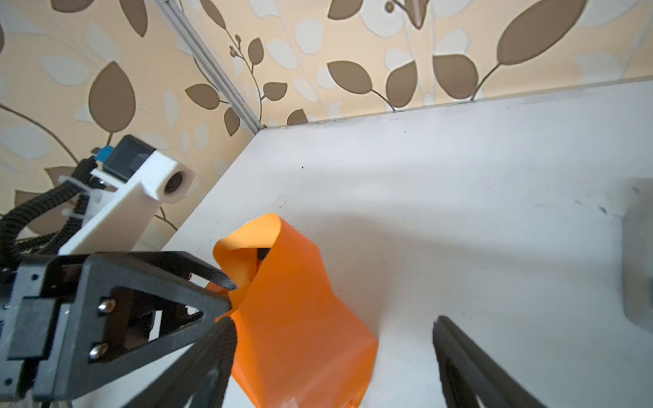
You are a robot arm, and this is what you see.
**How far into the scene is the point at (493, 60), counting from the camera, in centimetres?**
38.1 centimetres

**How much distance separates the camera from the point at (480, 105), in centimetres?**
39.9 centimetres

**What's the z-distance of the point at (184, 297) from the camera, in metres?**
0.147 metres

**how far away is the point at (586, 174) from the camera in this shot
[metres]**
0.257 metres

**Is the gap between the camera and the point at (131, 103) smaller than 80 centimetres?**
Yes

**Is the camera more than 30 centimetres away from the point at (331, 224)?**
Yes

